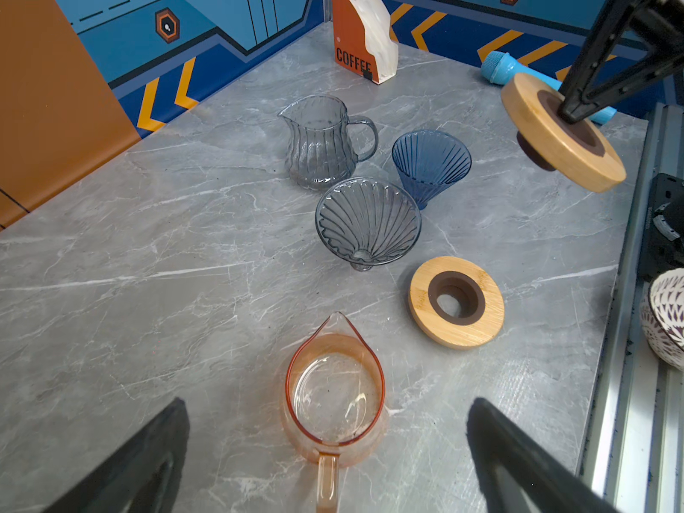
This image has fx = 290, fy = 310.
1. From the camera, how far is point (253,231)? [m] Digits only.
0.392
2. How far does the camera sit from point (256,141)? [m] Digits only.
0.489
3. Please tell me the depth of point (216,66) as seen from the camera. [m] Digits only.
0.576
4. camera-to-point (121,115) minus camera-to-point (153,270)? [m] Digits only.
0.114
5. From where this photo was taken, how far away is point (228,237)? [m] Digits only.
0.386
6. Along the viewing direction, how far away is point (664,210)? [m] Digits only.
0.396
